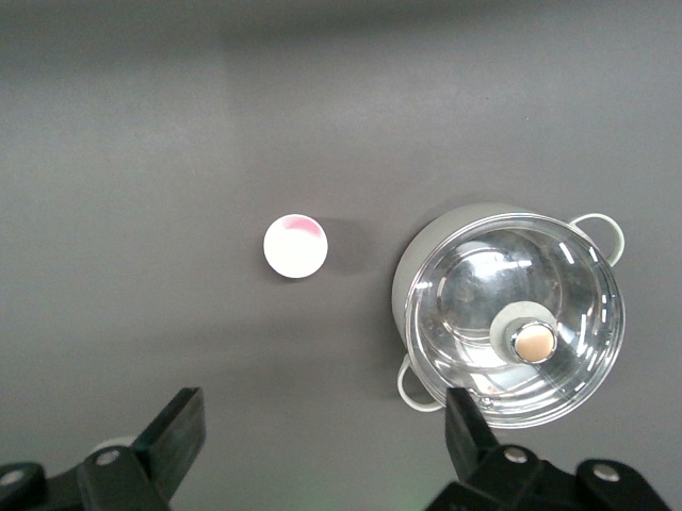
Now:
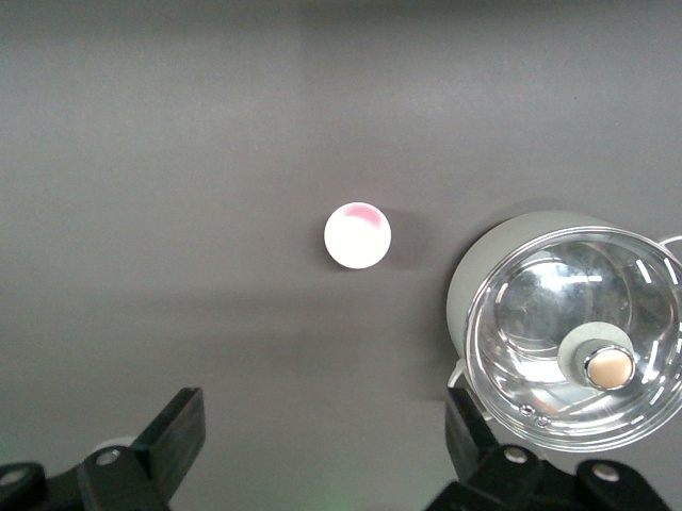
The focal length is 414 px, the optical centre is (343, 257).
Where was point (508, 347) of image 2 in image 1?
[454, 337]
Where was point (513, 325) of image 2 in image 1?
[456, 316]
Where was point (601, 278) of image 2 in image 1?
[531, 262]
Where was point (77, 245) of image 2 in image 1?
[22, 285]
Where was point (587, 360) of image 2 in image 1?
[514, 337]
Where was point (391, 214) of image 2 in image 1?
[329, 222]
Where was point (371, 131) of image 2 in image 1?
[302, 146]
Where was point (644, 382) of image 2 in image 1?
[576, 356]
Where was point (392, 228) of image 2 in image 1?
[329, 235]
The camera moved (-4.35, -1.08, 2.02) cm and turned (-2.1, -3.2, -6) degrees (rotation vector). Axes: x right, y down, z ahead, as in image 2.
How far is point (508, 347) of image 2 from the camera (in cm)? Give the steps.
Same point in image 1: (454, 337)
Lens distortion: small
With the camera's turn undone = (454, 337) rotated by (2.1, 3.2, 6) degrees = (470, 335)
Parallax in x = 470 - 508 = -38 px
Pixels from centre = 470 - 343 = 127 px
Depth = (focal length · move right - pixels from centre · move ahead) / parallax = (414 · (-4.35) - 127 · 2.02) / (-38) = (-1800.9 - 256.54) / (-38) = -2057.44 / (-38) = 54.1 cm
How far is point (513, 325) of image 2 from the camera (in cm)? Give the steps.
Same point in image 1: (456, 316)
Lens distortion: small
With the camera's turn undone = (456, 316) rotated by (2.1, 3.2, 6) degrees = (474, 314)
Parallax in x = 474 - 513 = -39 px
Pixels from centre = 474 - 343 = 131 px
Depth = (focal length · move right - pixels from centre · move ahead) / parallax = (414 · (-4.35) - 131 · 2.02) / (-39) = (-1800.9 - 264.62) / (-39) = -2065.52 / (-39) = 53.0 cm
